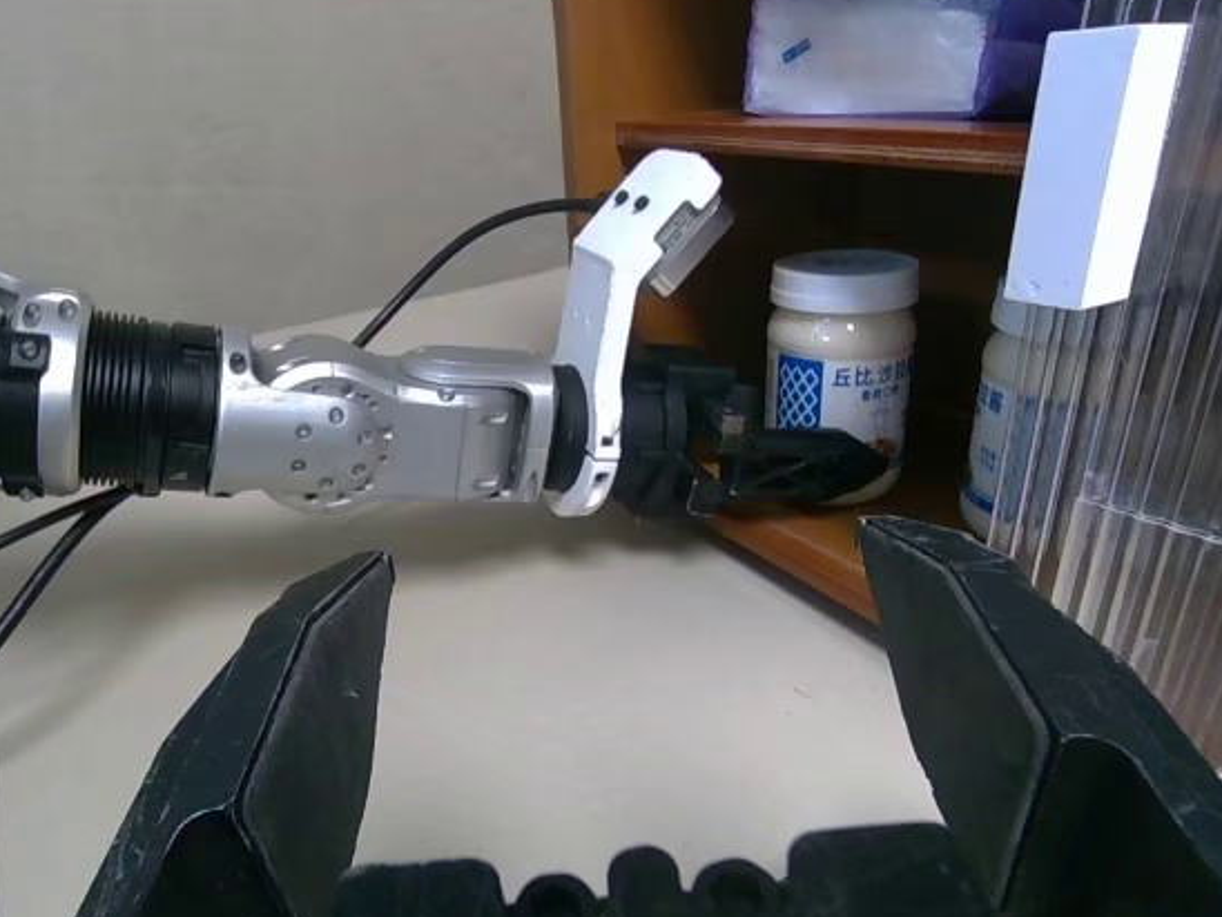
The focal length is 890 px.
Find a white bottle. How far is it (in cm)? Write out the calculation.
Pixel: (841, 324)
Edges: (768, 372), (908, 379)
Size in the image = √((908 − 768)² + (379 − 372)²) = 140 px
Real size ≈ 4.8 cm
Distance from the camera = focal length × real size / size in the image = 890 × 4.8 / 140 = 30.5 cm
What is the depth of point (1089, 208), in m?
0.174
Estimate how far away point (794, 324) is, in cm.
31.1
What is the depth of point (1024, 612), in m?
0.079
